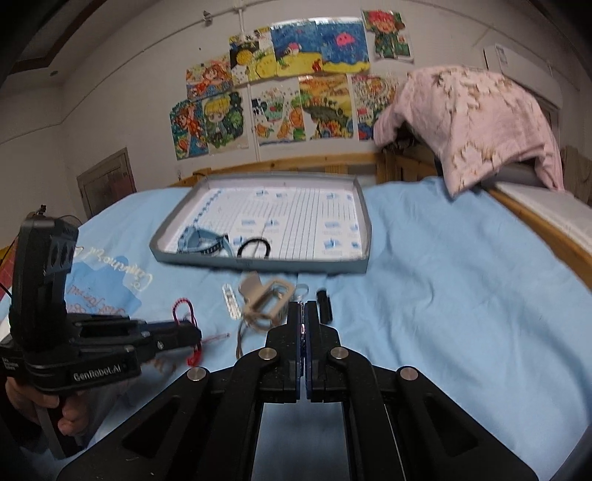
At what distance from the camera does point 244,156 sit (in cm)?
118.5

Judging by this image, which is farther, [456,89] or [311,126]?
[311,126]

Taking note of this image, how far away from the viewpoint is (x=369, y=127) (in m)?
1.035

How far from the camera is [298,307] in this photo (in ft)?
0.366

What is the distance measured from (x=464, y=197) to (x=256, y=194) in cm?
41.9

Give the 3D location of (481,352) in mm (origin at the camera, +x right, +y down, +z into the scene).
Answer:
(138, 78, 116)

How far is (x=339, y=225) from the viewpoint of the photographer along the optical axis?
1.243 feet

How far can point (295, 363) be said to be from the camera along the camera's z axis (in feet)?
0.248

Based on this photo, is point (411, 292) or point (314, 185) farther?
point (314, 185)

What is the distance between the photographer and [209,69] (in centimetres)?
93.0

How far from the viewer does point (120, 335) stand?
14.3cm

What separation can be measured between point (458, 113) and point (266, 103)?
99.6 cm

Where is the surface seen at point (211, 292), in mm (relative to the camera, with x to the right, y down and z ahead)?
(-116, 57, 283)

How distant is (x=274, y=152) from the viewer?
1163 millimetres

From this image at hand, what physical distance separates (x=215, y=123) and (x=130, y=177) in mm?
837

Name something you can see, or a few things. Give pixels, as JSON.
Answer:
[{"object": "bracelet", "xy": [184, 309]}]

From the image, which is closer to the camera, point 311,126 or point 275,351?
point 275,351

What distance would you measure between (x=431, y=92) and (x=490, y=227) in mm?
413
